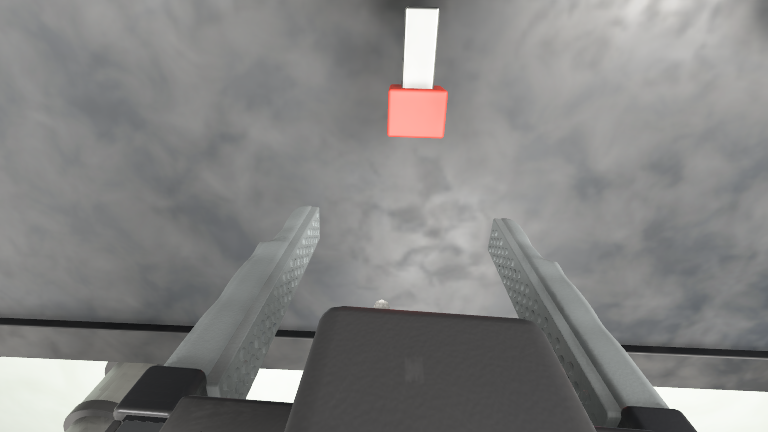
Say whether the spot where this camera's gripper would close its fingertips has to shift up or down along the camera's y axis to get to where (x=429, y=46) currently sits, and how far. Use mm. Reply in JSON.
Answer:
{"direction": "up", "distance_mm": 106}

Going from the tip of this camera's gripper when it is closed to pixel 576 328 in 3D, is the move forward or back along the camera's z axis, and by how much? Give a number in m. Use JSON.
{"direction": "back", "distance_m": 0.073}

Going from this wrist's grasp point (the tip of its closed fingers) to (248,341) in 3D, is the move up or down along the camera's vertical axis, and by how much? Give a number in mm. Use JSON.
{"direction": "down", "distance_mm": 26}

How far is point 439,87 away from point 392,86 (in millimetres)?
30

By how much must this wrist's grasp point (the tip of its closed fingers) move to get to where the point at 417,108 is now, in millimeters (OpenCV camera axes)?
(11, -71, 47)

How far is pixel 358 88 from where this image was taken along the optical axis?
0.921ft

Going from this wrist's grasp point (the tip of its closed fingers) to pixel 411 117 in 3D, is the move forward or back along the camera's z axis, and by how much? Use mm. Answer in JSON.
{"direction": "forward", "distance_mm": 49}

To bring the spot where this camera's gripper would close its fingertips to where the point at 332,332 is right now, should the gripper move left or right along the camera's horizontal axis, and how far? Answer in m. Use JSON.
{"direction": "left", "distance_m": 0.016}

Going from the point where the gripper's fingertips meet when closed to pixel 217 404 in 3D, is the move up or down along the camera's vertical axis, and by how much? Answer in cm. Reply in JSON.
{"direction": "down", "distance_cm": 2.6}

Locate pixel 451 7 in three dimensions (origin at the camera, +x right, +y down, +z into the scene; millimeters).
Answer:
(49, -151, 255)

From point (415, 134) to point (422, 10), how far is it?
0.226ft

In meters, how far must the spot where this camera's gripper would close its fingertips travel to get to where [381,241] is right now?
0.172

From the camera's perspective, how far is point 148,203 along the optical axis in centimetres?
33.0

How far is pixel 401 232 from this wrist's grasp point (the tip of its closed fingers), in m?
0.166

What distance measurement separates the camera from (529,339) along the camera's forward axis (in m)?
0.045

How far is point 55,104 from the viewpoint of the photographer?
0.294m

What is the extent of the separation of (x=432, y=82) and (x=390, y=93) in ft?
0.090

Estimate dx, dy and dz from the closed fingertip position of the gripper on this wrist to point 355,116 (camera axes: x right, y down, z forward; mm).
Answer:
(-33, -88, 122)

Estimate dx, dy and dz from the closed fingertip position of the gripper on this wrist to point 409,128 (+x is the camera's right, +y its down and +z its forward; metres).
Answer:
(0.006, -0.061, 0.052)

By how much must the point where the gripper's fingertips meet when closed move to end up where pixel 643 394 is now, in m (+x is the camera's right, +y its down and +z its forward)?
(0.047, 0.033, -0.092)
